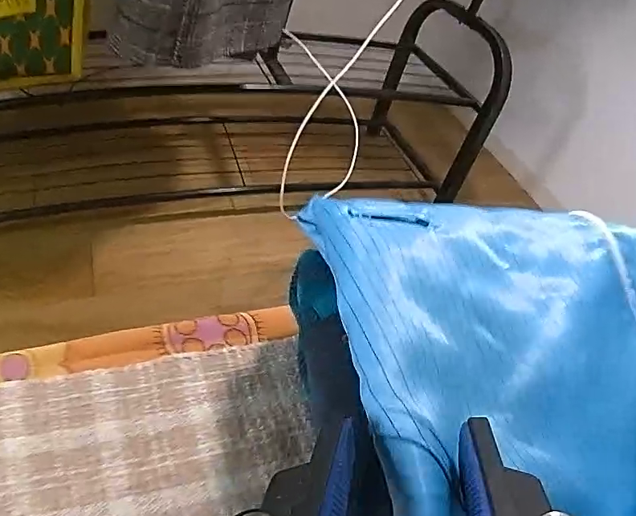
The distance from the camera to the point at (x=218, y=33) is 52.7cm.
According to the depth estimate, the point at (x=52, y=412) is 21.4cm from the camera.
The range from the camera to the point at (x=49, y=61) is 57.7cm.
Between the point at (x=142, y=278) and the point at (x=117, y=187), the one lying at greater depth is the point at (x=117, y=187).
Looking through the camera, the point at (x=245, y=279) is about 77.2cm away.
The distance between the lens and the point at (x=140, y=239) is 77.2cm.
